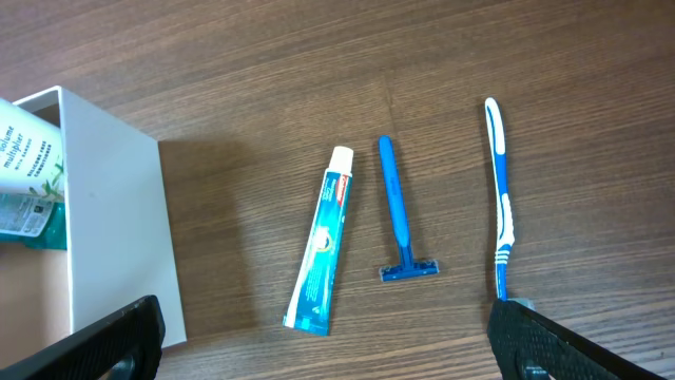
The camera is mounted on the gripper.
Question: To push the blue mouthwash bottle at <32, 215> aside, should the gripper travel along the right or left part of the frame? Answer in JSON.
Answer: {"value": "left"}

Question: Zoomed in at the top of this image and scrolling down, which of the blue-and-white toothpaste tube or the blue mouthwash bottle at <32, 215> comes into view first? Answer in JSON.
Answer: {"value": "the blue mouthwash bottle"}

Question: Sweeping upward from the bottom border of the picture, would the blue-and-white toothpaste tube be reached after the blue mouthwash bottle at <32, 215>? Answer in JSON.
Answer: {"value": "no"}

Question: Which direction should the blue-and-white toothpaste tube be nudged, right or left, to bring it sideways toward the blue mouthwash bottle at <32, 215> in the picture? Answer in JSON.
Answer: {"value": "left"}

